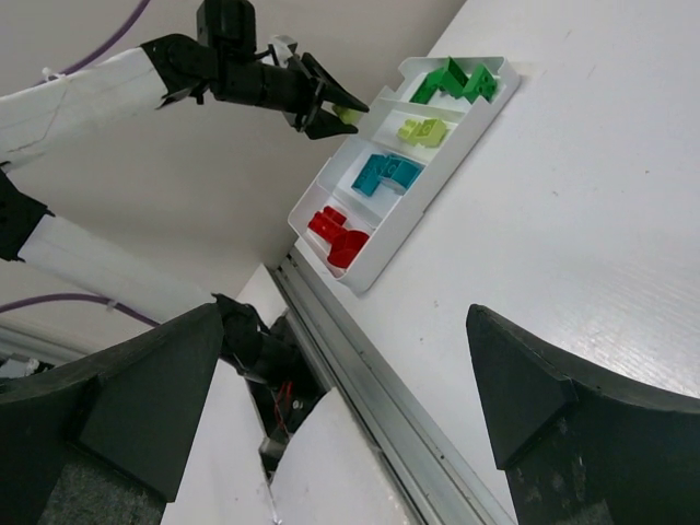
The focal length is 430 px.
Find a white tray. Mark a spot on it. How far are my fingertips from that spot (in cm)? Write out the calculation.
Where the fingertips would meet: at (342, 314), depth ≈ 14.9 cm
White tray: at (373, 212), depth ≈ 62.7 cm
Forward = object depth - fingertip depth = 62.7 - 14.9 = 47.8 cm
Right of the fingertips ≈ 2.6 cm
Down from the fingertips ≈ -8.7 cm
Distance = √(forward² + right² + down²) = √(47.8² + 2.6² + (-8.7)²) = 48.7 cm
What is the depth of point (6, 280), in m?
0.68
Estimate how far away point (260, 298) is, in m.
0.76
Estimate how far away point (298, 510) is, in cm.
45.4
